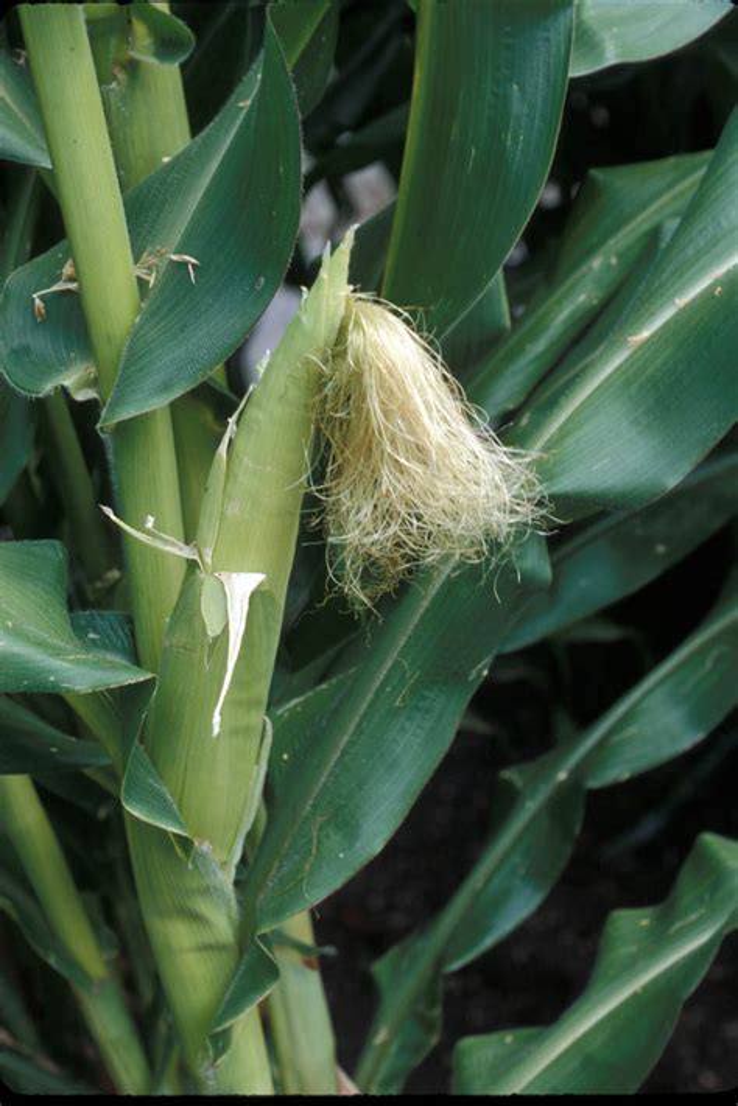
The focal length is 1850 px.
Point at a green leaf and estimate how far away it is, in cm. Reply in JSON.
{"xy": [379, 733], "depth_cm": 62.2}
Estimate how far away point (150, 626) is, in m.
0.578
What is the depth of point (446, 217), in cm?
57.6
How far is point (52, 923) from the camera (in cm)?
67.9
